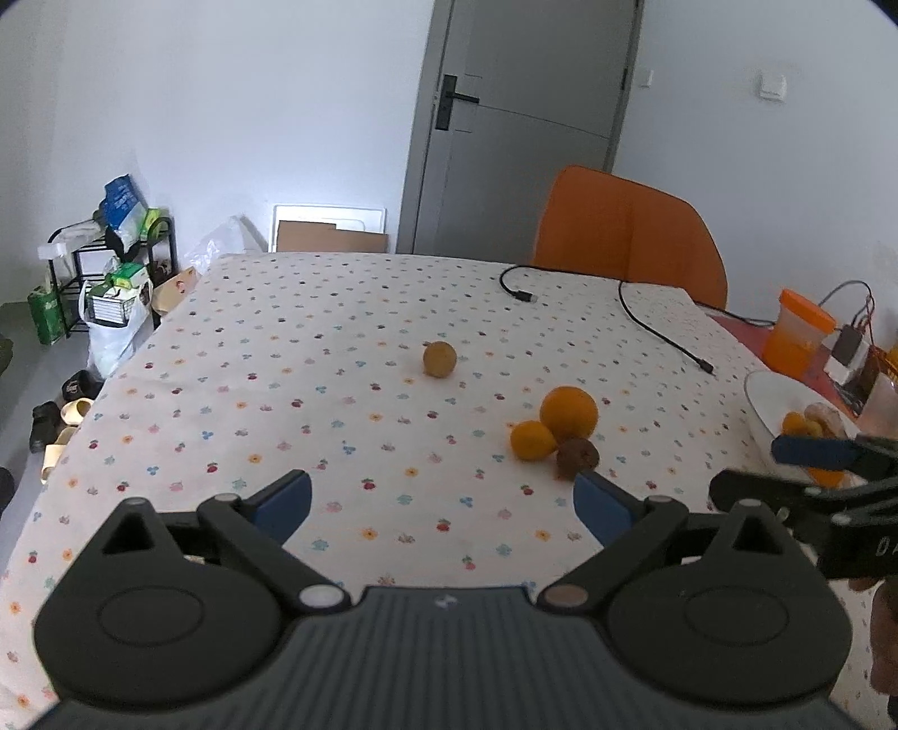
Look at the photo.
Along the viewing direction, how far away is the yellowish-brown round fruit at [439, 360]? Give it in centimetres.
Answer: 29.7
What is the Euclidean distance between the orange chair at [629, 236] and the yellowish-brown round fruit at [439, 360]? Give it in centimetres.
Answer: 65.0
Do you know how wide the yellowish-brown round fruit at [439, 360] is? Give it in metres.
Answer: 0.025
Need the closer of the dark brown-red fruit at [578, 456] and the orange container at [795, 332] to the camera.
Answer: dark brown-red fruit
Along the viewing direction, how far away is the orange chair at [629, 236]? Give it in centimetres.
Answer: 75.5
